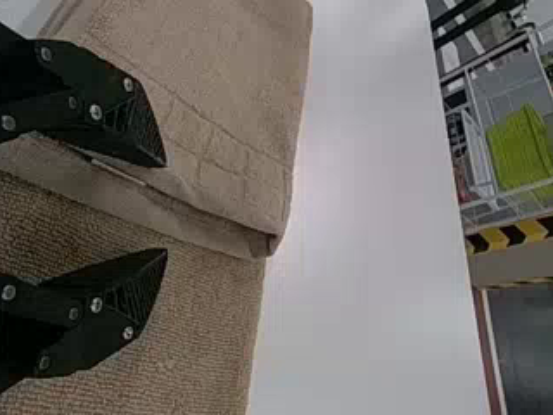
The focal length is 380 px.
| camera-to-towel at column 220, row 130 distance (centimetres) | 25.1 |
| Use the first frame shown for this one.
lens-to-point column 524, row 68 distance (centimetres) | 181.0 |
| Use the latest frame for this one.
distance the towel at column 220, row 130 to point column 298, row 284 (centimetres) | 12.5 |
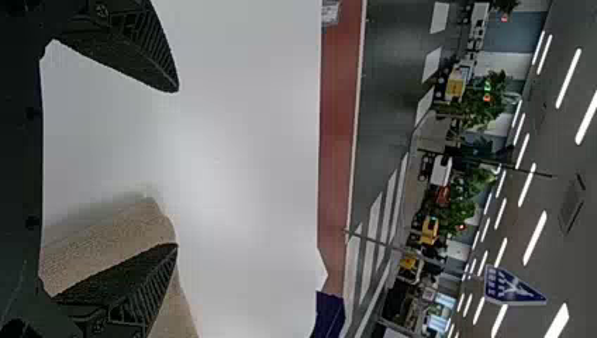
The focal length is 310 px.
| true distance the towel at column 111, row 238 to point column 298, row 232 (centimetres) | 40.9 |
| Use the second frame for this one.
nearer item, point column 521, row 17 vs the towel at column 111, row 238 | towel at column 111, row 238 |
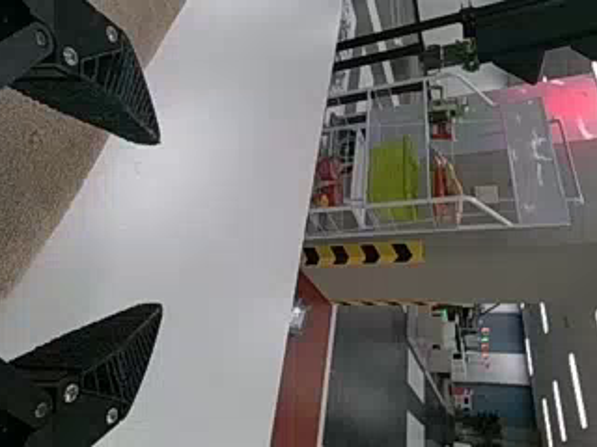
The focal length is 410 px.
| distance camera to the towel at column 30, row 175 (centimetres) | 25.0 |
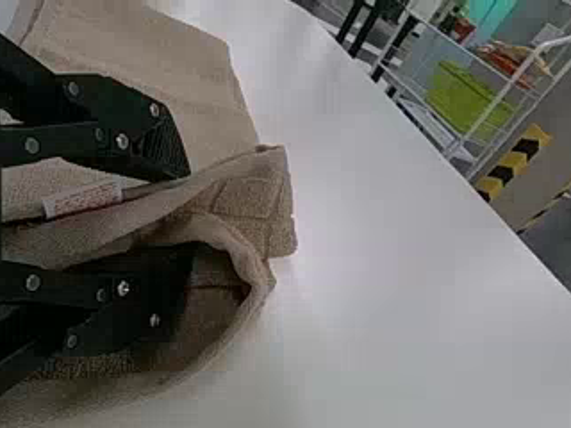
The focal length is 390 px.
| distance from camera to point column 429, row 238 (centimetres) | 37.1 |
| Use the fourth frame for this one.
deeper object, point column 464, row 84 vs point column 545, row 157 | point column 545, row 157 |
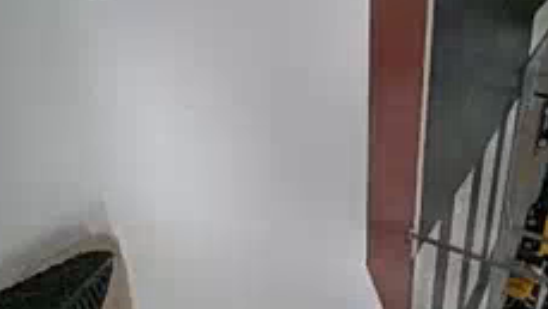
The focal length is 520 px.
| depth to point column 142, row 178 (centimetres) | 36.1 |
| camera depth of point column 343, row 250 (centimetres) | 67.2 |
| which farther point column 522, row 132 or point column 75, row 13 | point column 522, row 132 |
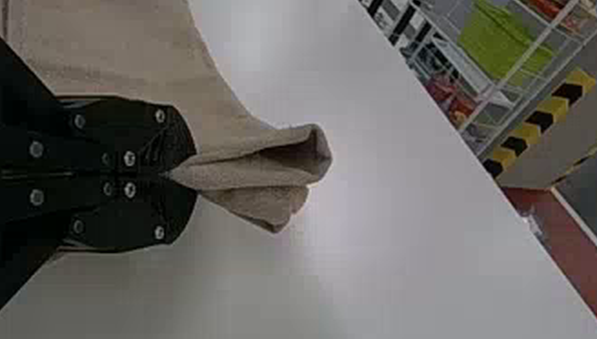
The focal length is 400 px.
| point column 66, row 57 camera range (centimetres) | 33.6 |
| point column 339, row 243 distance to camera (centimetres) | 32.9 |
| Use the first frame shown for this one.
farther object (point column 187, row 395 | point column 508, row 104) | point column 508, row 104 |
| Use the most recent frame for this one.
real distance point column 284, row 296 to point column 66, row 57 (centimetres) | 26.0 |
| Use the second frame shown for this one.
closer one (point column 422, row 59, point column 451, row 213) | point column 422, row 59 |
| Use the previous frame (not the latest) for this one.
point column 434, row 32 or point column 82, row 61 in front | point column 82, row 61 |
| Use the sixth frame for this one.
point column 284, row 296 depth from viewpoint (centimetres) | 27.4 |
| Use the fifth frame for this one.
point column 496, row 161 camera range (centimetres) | 555.5 |
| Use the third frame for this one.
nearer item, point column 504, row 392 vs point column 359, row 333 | point column 359, row 333 |
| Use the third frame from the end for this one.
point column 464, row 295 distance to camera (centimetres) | 32.1 |
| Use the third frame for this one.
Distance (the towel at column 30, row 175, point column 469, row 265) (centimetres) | 239.0 |
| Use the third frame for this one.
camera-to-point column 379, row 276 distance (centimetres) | 263.7 |
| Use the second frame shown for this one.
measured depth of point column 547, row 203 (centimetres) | 576.5 |
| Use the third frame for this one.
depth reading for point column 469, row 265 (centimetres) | 232.3 |
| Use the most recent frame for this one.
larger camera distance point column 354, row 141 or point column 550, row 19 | point column 550, row 19 |
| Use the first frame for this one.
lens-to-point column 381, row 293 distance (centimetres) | 35.3 |
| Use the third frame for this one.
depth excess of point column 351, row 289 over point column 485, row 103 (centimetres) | 77.1 |
